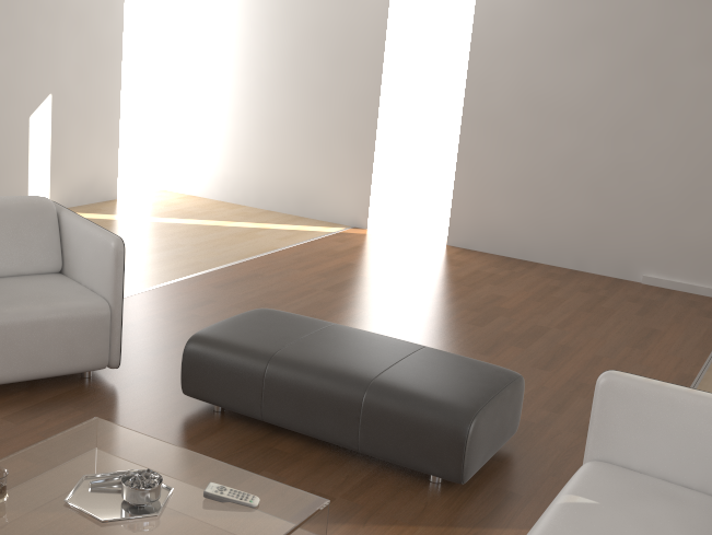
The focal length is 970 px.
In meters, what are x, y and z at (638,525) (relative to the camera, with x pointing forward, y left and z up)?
(2.72, -0.76, -0.70)

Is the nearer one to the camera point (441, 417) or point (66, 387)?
point (441, 417)

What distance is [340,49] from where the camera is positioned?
25.9 feet

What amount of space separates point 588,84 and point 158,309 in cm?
357

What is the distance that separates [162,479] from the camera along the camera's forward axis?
270cm

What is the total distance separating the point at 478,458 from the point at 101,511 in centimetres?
153

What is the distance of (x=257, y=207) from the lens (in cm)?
853

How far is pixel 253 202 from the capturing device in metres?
8.53

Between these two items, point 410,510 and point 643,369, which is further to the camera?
point 643,369

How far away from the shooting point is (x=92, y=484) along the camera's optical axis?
2.73 meters

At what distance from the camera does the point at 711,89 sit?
670 centimetres

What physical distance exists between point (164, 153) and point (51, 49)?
1800mm

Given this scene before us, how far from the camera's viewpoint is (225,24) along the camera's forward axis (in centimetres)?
834

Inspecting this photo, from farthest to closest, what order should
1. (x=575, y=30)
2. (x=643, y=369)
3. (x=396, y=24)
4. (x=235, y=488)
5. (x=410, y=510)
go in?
(x=396, y=24)
(x=575, y=30)
(x=643, y=369)
(x=410, y=510)
(x=235, y=488)

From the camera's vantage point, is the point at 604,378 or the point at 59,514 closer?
the point at 59,514

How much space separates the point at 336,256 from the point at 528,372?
235 cm

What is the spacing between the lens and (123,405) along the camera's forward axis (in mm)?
4068

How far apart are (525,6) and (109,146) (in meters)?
3.57

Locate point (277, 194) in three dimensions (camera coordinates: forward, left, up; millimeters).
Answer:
(8409, 687, 638)

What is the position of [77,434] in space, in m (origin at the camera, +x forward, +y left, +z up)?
(3.06, 0.89, -0.54)

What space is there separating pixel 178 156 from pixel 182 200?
52 centimetres

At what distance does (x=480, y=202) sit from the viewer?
24.9ft

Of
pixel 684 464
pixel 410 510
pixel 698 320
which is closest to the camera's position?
pixel 684 464
